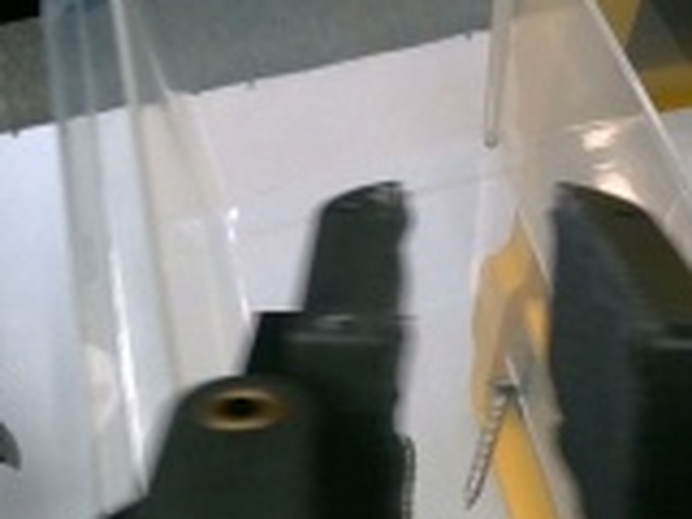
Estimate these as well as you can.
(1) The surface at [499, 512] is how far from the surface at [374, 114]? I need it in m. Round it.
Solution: About 0.24 metres.
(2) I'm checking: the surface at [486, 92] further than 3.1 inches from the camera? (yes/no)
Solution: Yes.
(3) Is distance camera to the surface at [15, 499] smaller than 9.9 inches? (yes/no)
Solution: No.
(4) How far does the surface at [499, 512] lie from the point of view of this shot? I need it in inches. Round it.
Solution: About 15 inches.
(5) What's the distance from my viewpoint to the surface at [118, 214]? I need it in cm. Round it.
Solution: About 13 centimetres.
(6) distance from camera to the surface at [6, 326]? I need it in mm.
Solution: About 437 millimetres.
